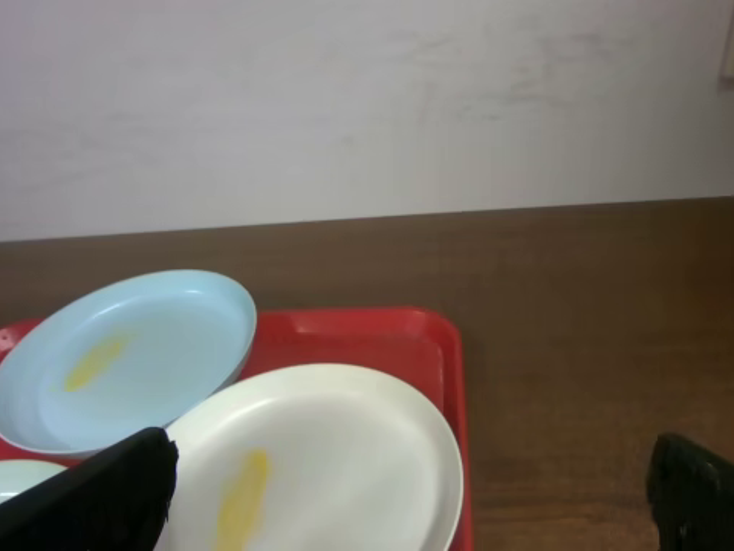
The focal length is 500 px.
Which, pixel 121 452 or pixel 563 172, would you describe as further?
pixel 563 172

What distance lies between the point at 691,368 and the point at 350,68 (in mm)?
441

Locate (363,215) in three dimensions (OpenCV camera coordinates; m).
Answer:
(-0.003, -0.077, 0.633)

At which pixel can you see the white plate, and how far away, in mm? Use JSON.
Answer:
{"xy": [320, 450], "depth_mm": 309}

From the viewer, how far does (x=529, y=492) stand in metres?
0.269

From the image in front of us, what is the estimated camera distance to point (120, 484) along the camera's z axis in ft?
0.270

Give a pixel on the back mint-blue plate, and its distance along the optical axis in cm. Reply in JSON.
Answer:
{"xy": [130, 360], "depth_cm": 40.4}

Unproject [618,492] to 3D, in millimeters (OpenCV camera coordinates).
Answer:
(139, 119, 261)

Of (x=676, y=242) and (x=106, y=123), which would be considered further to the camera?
(x=106, y=123)

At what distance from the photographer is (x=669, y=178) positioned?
57.4 cm

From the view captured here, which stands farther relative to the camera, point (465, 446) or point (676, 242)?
point (676, 242)

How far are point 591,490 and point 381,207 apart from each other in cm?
42.8

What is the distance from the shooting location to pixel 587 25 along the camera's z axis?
50.3 cm

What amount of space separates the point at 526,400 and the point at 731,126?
0.458 m

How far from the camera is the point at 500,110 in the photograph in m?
0.554

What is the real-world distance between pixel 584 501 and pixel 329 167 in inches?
18.05

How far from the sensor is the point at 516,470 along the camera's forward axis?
282 millimetres

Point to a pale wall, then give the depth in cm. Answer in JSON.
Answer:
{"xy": [381, 106], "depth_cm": 56.4}

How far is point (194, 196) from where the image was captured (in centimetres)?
64.0

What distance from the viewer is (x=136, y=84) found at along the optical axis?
57.8cm
